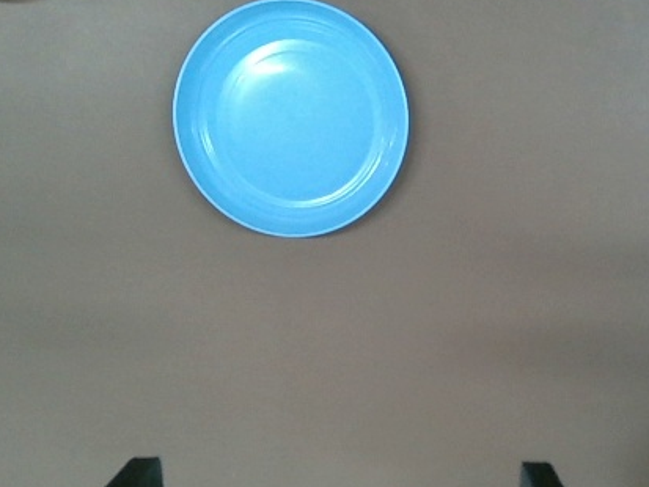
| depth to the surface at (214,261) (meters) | 0.577 |
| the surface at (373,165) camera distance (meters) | 0.532 |
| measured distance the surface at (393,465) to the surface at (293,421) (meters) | 0.111 |
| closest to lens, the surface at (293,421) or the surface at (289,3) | surface at (289,3) |
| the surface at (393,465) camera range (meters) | 0.604 |
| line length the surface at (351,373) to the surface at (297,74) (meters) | 0.280 |
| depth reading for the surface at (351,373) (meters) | 0.587 |
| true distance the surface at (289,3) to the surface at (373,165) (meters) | 0.149 |
